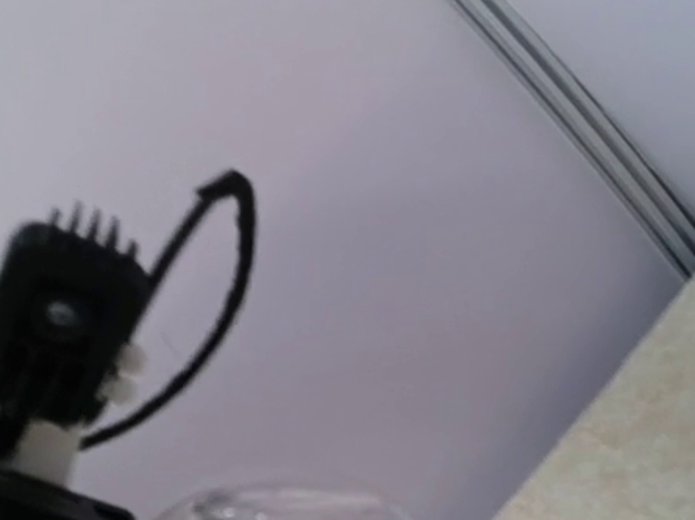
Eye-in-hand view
From the camera, how far is pixel column 125, row 316? -> Judging by eye, pixel column 125, row 316 is 0.189 m from the camera.
Is pixel column 397, row 322 nearer than 1 m to the camera or not? Reply YES or NO. -> YES
Find the depth of pixel column 380, row 386. -> The camera sees pixel column 380, row 386 at a depth of 0.679 m.
Depth reading at pixel column 150, row 236? -> Measured from the camera, pixel column 150, row 236 is 0.628 m away.
Can you tell how far pixel column 30, row 81 is from the camera? -> Pixel column 30, row 81 has a depth from the camera of 0.606 m.
Estimate the real-world distance between pixel column 150, row 236 and pixel column 30, row 81. -> A string stretched from pixel column 150, row 236 to pixel column 30, row 81 would measure 0.160 m.
